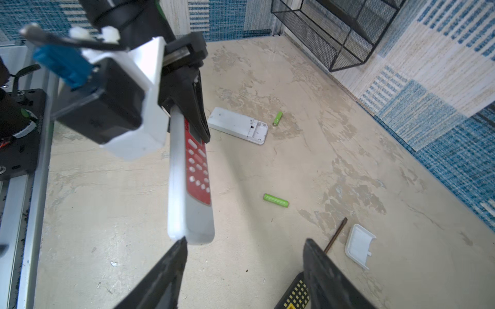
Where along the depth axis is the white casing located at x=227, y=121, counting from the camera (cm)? 37.7 centimeters
